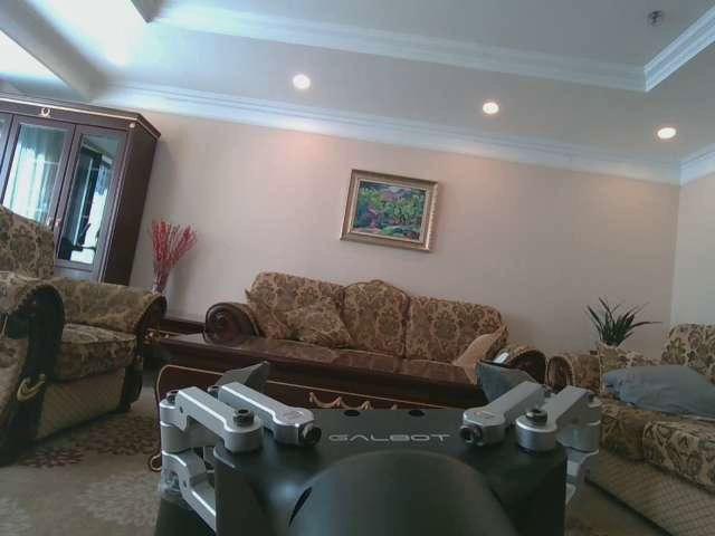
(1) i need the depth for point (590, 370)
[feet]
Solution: 8
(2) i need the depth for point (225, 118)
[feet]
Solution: 13
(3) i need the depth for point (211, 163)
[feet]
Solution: 13
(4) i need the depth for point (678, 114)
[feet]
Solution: 11
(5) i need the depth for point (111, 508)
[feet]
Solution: 4
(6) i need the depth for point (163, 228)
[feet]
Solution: 12
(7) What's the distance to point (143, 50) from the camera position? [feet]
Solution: 11
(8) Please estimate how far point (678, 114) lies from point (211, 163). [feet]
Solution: 12
